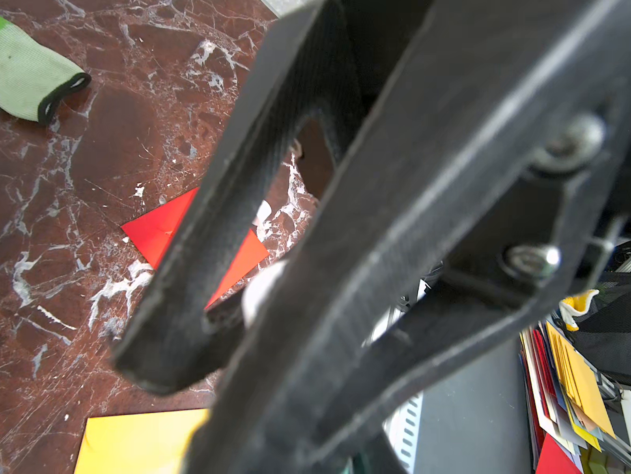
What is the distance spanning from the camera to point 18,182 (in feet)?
0.737

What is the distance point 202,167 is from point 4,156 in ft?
0.541

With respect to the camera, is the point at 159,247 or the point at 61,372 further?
the point at 159,247

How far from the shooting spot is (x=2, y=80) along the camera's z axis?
22.9 cm

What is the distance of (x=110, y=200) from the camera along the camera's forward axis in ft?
0.845

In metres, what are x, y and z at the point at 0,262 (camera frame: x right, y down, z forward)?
(-0.251, 0.019, 0.204)

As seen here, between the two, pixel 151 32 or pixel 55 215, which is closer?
pixel 55 215

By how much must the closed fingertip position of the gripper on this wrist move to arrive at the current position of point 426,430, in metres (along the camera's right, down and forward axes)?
(0.155, 0.200, 0.276)

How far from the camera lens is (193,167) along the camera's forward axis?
1.029ft

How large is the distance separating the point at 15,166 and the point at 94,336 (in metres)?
0.157

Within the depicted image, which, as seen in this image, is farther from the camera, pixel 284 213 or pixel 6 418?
pixel 284 213

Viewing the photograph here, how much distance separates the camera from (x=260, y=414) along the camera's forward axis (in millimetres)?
31

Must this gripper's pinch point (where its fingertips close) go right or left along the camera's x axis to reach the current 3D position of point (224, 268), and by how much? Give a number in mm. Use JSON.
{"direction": "left", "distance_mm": 17}

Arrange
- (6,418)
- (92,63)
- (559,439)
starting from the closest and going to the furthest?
(6,418)
(92,63)
(559,439)

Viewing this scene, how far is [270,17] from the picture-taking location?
1.547ft

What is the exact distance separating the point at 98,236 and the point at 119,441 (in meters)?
0.165

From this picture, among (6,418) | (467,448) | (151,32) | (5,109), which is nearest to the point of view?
(6,418)

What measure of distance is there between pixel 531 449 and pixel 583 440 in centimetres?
10.8

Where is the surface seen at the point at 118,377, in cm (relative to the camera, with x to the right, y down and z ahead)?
(-16.9, 11.2, 22.2)

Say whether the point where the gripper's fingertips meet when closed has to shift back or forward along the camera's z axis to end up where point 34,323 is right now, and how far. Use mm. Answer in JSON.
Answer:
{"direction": "forward", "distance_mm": 109}

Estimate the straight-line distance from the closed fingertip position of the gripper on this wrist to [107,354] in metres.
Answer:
0.221

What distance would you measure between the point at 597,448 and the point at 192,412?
27.71 inches

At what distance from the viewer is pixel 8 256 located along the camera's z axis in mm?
208

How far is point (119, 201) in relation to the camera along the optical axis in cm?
26.1

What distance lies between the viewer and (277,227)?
0.350 meters

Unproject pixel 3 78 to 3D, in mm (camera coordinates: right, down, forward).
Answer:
(-281, -133, 230)

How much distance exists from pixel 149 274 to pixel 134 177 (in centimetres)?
10.0
